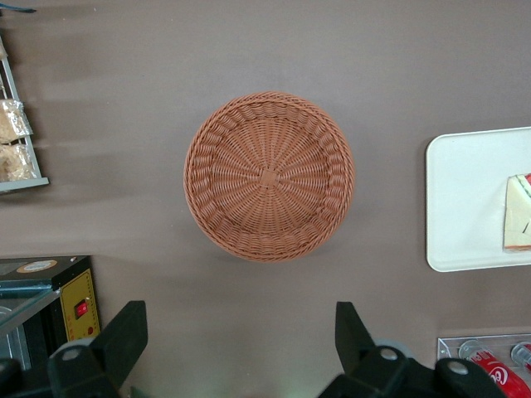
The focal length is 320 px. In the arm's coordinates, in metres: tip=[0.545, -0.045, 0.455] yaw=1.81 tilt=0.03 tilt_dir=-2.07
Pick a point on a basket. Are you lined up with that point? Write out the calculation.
Basket: at (268, 176)
Where the gripper would land: (265, 196)
Error right in the image ≈ 0.006 m
Error up in the image ≈ 0.039 m
Image right, in the arm's axes = (cos(yaw), sin(yaw)) = (cos(1.81), sin(1.81)) = (-0.237, 0.972)
Image up, in the arm's axes = (-sin(yaw), cos(yaw)) = (-0.972, -0.237)
Move = error right · image right + error up · image up = 0.006 · (-0.237, 0.972) + 0.039 · (-0.972, -0.237) = (-0.039, -0.003) m
New position = tip + move = (0.545, -0.045) + (-0.039, -0.003) = (0.506, -0.048) m
Distance to move = √((-0.039)² + (-0.003)²) = 0.039 m
Lined up (within 0.02 m)? 0.039 ≥ 0.02, so no
